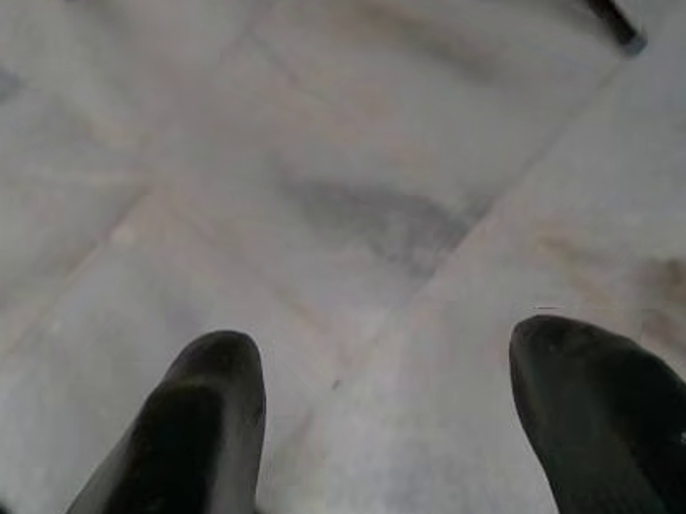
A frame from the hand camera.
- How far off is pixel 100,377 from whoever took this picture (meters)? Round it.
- 0.64 meters
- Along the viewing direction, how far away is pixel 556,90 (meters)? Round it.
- 0.77 meters
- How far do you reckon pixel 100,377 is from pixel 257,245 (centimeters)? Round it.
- 20 centimeters
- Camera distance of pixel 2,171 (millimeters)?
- 675 millimeters
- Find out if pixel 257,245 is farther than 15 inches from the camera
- Yes
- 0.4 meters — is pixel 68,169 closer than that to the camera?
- No
